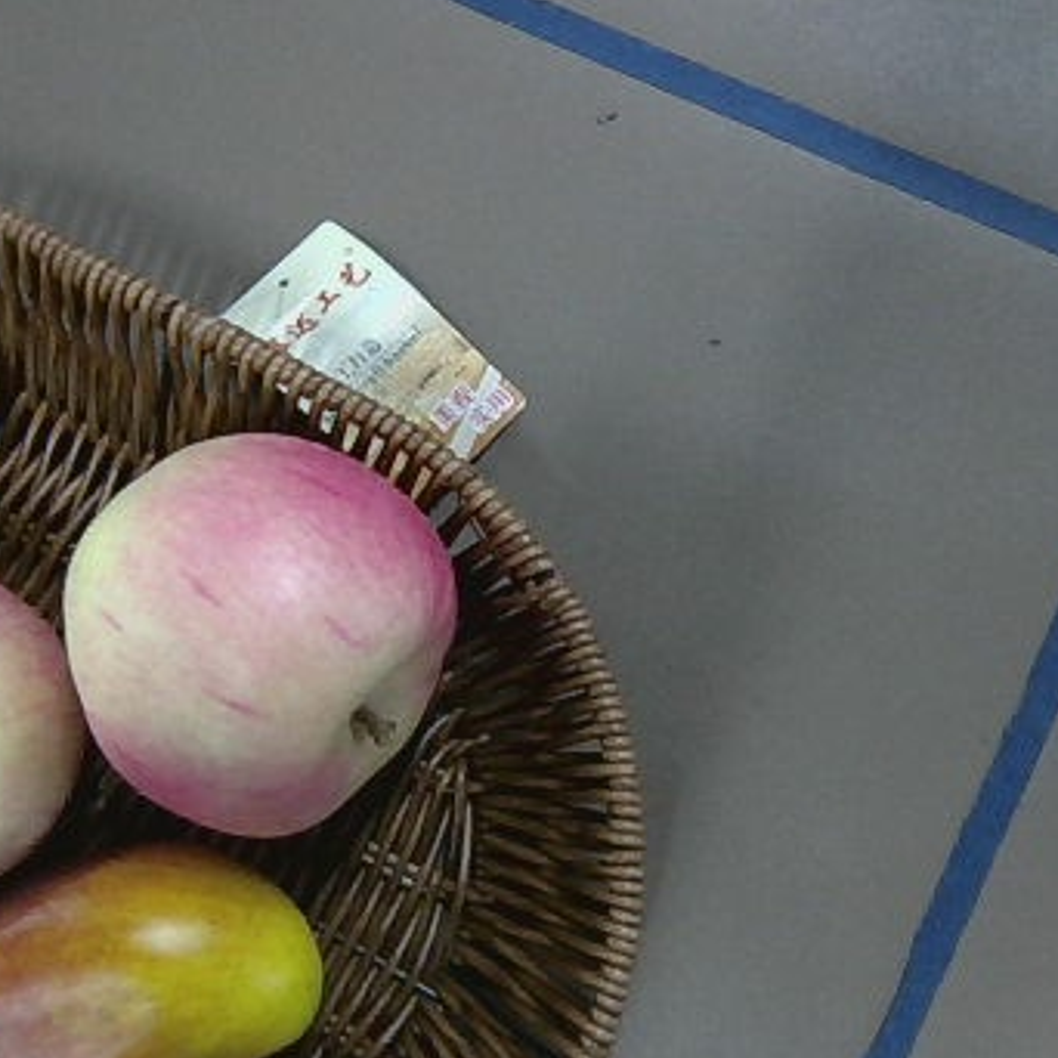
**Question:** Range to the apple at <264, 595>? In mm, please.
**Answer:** 274

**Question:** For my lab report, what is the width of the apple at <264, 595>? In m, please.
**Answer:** 0.078

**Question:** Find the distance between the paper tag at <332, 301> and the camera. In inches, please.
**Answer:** 14.2

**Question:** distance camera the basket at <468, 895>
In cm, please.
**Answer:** 34.4

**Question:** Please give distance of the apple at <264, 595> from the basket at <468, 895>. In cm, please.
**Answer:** 10.8

